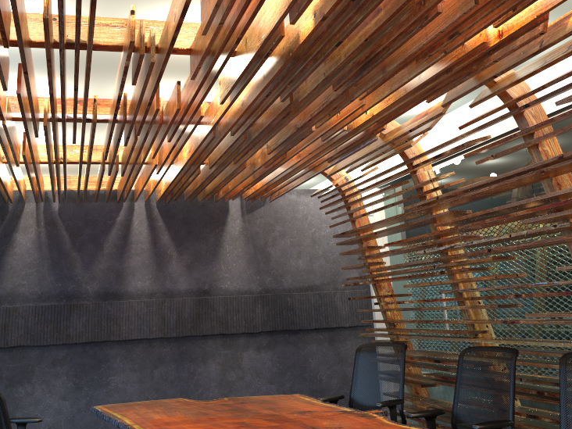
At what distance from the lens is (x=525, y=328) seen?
6842 mm

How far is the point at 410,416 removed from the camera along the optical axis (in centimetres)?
515

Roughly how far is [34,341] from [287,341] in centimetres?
305

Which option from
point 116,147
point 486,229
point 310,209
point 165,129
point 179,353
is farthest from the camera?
point 310,209

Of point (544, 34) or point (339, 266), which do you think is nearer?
point (544, 34)

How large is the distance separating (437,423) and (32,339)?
4.54 metres

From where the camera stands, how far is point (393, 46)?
378 cm

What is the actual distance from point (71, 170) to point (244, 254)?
2.80 meters

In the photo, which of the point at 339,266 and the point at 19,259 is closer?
the point at 19,259

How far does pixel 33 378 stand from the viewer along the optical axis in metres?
8.18

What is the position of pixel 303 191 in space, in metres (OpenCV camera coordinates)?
(0.24, -0.32, 9.44)

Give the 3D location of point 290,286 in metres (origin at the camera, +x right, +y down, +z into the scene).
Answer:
(0.05, 0.91, 9.21)

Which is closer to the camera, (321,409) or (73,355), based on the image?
(321,409)

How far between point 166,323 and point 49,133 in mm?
3745

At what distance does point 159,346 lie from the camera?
8626mm

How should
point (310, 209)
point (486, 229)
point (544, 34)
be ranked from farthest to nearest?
point (310, 209) → point (486, 229) → point (544, 34)

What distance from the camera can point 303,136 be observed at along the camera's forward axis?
5.75 metres

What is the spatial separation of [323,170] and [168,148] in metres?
1.83

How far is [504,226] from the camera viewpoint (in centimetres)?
704

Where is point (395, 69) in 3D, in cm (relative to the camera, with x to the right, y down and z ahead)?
(68, -90, 422)

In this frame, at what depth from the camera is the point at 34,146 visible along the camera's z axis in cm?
596

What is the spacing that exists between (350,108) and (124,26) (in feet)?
6.14

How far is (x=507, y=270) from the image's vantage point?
23.1 ft
